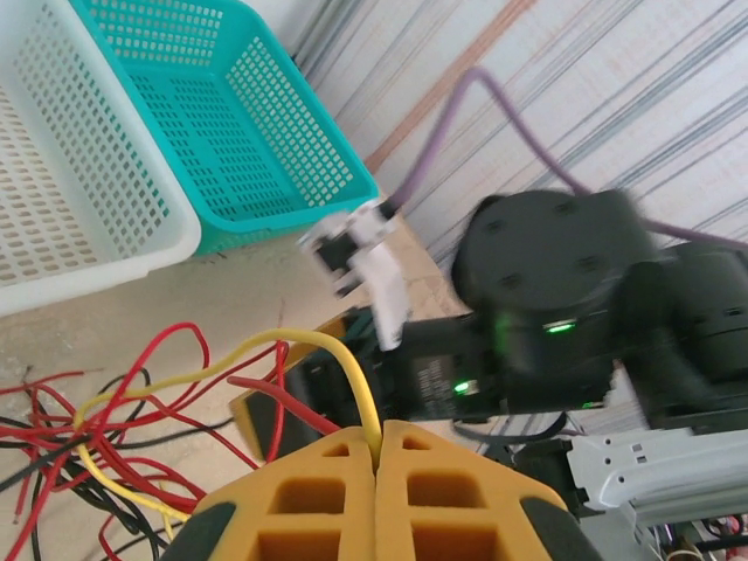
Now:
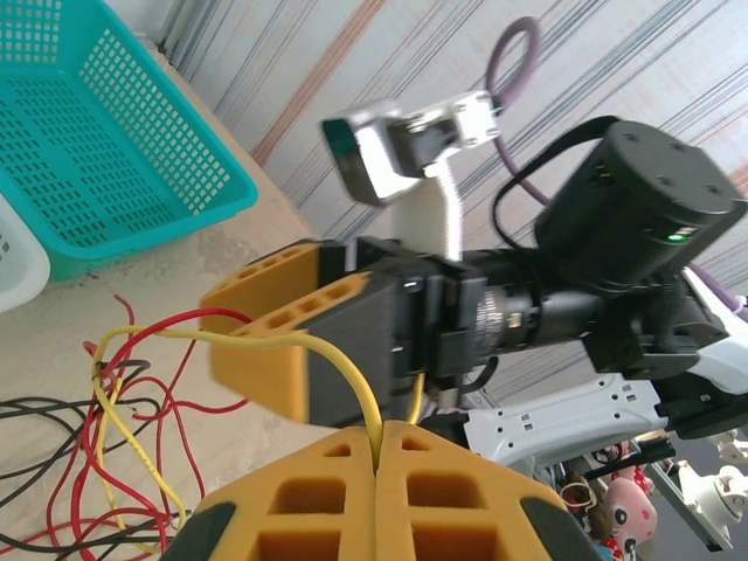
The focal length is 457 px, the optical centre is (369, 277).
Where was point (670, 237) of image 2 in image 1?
moved
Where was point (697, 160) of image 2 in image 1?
moved
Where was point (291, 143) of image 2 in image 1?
[404, 155]
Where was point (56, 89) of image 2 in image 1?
[206, 88]
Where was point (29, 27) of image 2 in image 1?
[194, 33]
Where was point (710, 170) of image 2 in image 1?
moved
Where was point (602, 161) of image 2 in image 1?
moved
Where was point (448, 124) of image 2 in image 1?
moved
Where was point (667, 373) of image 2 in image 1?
moved
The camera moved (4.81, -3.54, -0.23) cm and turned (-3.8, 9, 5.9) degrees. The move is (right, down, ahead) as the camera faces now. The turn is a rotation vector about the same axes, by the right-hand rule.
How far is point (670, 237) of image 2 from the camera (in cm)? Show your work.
Same point in image 1: it moved, so can't triangulate
Estimated depth ≈ 18.0 cm
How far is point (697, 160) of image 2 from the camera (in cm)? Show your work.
Same point in image 1: it moved, so can't triangulate
Estimated depth ≈ 19.8 cm
